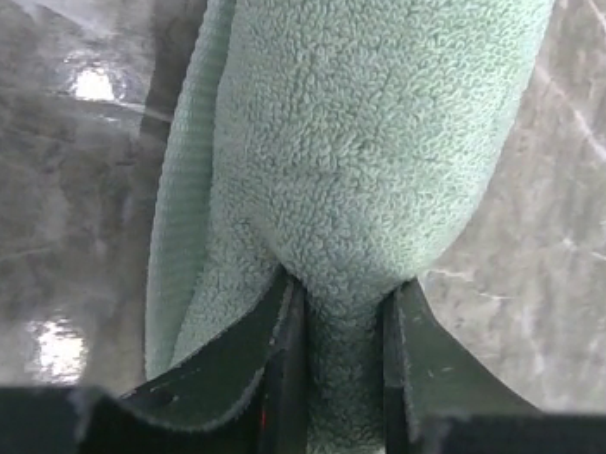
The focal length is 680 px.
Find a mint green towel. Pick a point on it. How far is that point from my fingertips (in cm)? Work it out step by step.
Where the fingertips would meet: at (353, 278), depth ≈ 14.9 cm
Mint green towel: at (366, 50), depth ≈ 11.5 cm
Forward = object depth − fingertip depth = 11.5 − 14.9 = -3.4 cm
Right of the fingertips ≈ 0.4 cm
Down from the fingertips ≈ -4.3 cm
Total distance = √(forward² + right² + down²) = √((-3.4)² + 0.4² + (-4.3)²) = 5.5 cm
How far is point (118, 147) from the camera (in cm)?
13.7
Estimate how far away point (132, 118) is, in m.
0.137
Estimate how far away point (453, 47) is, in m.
0.115
